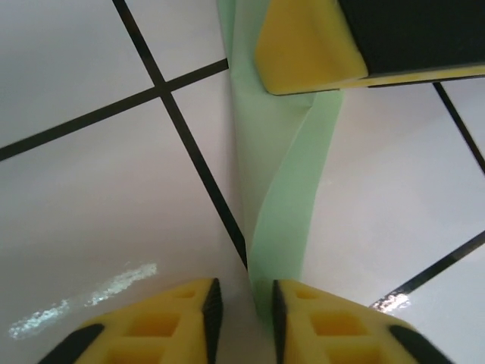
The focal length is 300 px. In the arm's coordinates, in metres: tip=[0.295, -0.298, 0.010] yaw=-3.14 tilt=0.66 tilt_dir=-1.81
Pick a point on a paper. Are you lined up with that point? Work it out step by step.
Paper: at (282, 190)
Spot straight below the gripper: (243, 291)
Gap right in the picture ~ 0.013 m
Gap up in the picture ~ 0.034 m
Picture right, in the arm's axes = (cos(yaw), sin(yaw)) = (cos(-3.14), sin(-3.14)) = (-1.000, -0.002)
Picture up, in the arm's axes = (-sin(yaw), cos(yaw)) = (0.002, -1.000)
Move = gap right * picture right + gap up * picture up = 0.013 * (-1.000, -0.002) + 0.034 * (0.002, -1.000) = (-0.013, -0.034) m
Goal = tip + move = (0.295, -0.298) + (-0.013, -0.034) = (0.282, -0.332) m
Length of the move = sqrt((-0.013)**2 + (-0.034)**2) = 0.036 m
Lined up (within 0.02 m)? 0.036 >= 0.02, so no
